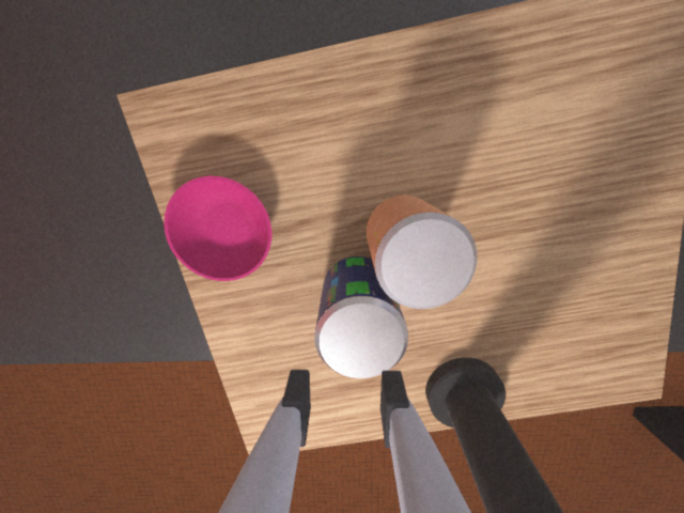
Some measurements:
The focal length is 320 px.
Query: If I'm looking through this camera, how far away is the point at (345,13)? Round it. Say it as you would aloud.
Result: twenty-eight centimetres
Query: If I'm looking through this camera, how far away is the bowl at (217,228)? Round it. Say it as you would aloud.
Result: thirty-three centimetres
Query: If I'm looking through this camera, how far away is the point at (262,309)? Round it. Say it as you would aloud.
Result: thirty-six centimetres
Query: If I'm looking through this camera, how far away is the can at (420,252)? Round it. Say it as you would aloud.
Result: twenty-three centimetres
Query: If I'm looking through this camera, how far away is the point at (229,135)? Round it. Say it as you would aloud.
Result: thirty-one centimetres
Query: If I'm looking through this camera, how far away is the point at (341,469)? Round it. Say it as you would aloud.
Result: one hundred sixty-seven centimetres
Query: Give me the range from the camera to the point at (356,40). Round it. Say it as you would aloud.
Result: twenty-eight centimetres
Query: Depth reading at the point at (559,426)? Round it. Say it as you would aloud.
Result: one hundred fifty-seven centimetres
